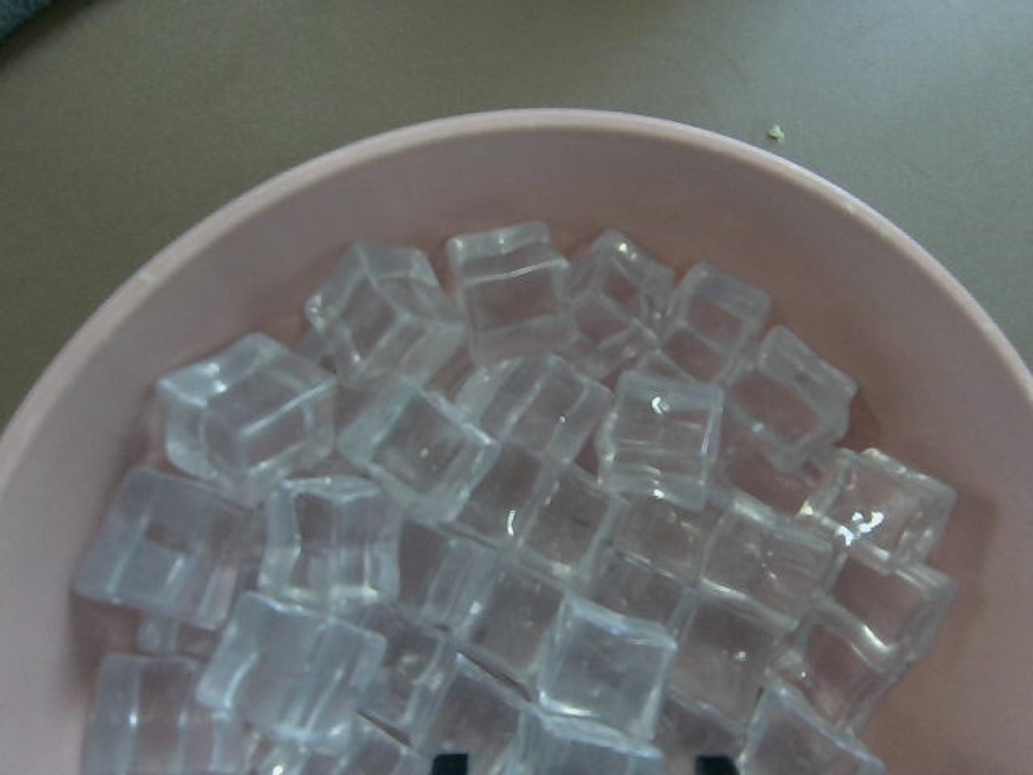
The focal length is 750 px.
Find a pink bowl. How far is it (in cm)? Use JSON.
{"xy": [945, 402], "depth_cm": 15.5}
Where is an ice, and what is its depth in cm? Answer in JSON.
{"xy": [657, 439], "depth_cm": 16.4}
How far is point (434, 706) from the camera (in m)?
0.16
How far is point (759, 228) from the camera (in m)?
0.15
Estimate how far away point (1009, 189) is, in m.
0.27
